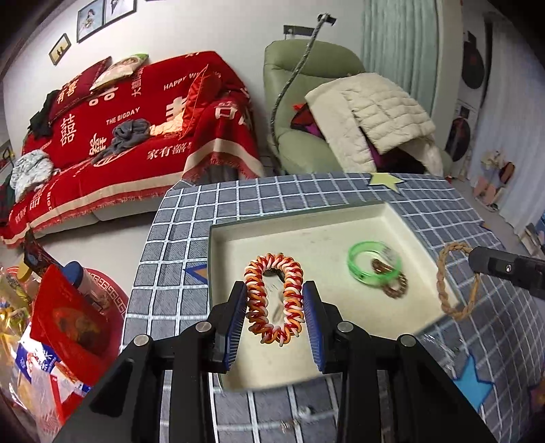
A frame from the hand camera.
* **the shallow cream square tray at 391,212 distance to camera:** 31.4 centimeters.
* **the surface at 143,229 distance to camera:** 109.9 centimeters.
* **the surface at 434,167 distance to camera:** 64.9 centimeters.
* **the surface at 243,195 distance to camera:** 38.8 centimeters.
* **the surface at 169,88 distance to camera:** 104.3 centimeters.
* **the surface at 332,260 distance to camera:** 27.4 centimeters.
